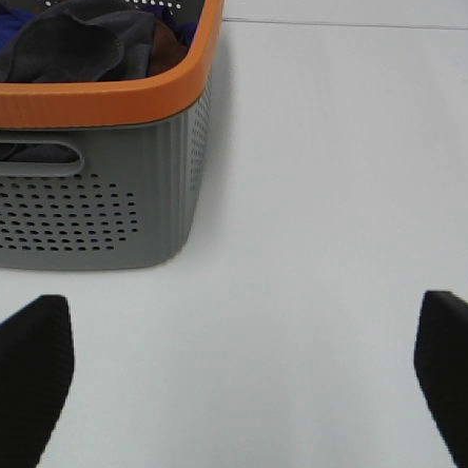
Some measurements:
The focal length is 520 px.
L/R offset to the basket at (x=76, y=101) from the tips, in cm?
left: 8.8cm

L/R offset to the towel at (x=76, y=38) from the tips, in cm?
left: 13.9cm

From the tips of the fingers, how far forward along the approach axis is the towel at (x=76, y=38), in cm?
37.2cm

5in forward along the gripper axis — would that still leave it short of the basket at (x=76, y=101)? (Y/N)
Y

